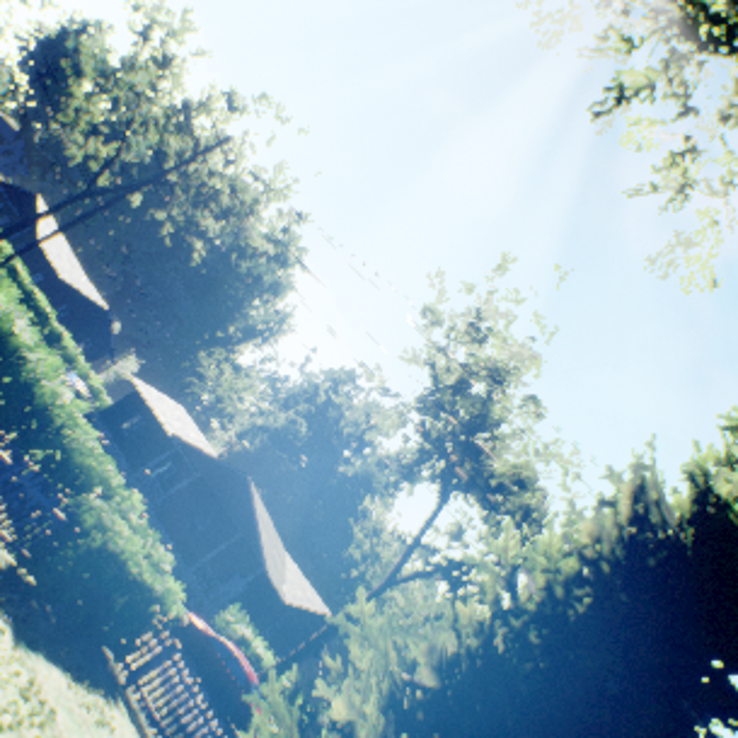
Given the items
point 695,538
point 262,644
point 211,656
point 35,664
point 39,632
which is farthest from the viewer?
point 262,644

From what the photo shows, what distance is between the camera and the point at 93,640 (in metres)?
14.8

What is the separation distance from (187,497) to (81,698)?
39.5 m

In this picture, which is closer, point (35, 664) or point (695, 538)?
point (35, 664)

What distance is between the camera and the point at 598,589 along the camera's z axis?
12422 mm

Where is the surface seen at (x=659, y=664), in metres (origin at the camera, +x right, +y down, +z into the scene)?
(4.29, 4.43, 11.68)

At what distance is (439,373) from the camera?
134 ft

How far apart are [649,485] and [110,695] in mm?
10279

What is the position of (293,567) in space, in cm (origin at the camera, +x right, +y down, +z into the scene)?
(-512, 1340, 5110)

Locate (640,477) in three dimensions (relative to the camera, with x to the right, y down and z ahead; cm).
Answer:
(480, 199, 1410)

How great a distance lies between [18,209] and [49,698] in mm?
65501

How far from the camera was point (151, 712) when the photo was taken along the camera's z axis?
14555 mm

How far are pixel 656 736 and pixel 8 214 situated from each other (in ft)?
255

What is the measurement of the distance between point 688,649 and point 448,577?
21617mm

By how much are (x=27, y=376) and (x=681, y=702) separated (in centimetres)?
1542

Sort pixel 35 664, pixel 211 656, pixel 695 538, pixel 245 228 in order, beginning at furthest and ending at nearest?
pixel 245 228 > pixel 211 656 > pixel 695 538 > pixel 35 664

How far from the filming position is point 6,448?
419 inches

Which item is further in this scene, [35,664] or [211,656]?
[211,656]

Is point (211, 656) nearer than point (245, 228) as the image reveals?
Yes

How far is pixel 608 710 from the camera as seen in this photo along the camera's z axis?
35.3ft

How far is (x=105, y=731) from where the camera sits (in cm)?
1169

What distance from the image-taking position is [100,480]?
53.2 ft

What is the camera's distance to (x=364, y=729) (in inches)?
417
